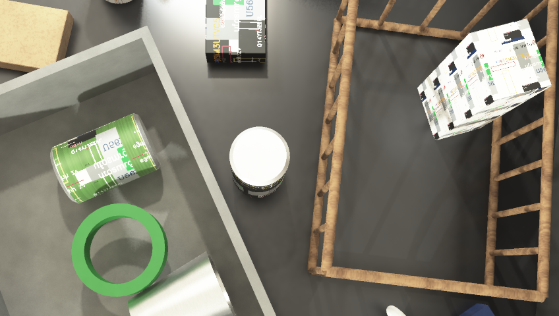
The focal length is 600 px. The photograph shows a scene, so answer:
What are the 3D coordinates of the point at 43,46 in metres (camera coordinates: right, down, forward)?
(-0.297, -0.141, 0.759)

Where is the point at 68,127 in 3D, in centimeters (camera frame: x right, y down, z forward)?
(-26.9, -3.9, 76.8)

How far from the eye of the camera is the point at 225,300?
65.6cm

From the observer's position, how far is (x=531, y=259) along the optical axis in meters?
0.773

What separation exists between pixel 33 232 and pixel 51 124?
0.447ft

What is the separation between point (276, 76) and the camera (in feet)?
2.619

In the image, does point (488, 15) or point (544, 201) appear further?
point (488, 15)

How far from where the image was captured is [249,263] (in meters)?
0.635

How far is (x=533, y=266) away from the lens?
77.1cm

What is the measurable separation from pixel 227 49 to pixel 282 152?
0.183 meters

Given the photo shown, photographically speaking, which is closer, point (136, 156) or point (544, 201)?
point (544, 201)

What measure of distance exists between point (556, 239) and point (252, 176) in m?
0.394

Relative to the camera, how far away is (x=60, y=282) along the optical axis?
73.4 centimetres

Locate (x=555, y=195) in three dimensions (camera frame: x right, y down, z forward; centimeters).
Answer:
(35.3, 4.9, 77.3)

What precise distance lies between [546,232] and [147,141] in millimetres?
446

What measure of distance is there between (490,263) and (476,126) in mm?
174

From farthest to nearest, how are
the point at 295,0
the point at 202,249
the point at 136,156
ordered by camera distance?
1. the point at 295,0
2. the point at 202,249
3. the point at 136,156

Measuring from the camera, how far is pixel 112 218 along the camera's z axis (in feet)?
2.290

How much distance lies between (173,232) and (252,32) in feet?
0.892

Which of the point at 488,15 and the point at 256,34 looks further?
the point at 488,15

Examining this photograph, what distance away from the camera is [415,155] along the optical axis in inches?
31.07

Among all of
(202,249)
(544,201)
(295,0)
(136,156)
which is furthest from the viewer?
(295,0)

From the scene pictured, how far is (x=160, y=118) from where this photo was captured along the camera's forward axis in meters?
0.777
